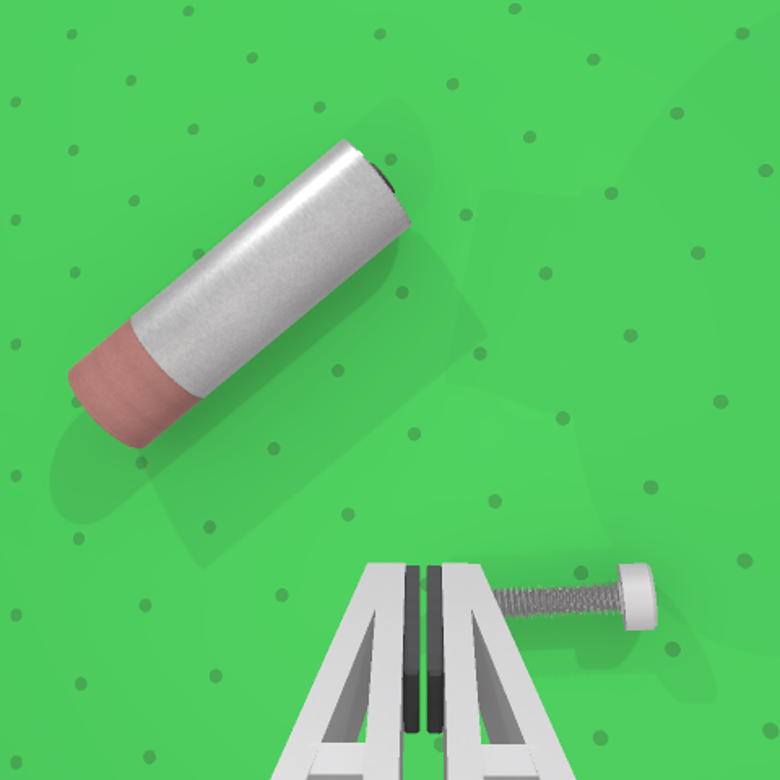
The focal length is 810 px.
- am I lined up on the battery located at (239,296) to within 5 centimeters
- Yes.
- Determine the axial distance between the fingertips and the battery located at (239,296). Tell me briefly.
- Something like 5.7 centimeters.
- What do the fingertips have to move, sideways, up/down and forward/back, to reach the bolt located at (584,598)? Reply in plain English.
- 2.8 centimeters to the right, 2.5 centimeters down and 2.4 centimeters forward, gripper frame.
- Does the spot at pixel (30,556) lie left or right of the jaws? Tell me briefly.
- Looks like left.
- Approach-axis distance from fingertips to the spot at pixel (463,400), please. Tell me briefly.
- Approx. 5.6 centimeters.
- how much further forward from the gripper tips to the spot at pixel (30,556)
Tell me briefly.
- 4.7 centimeters in the pointing direction.
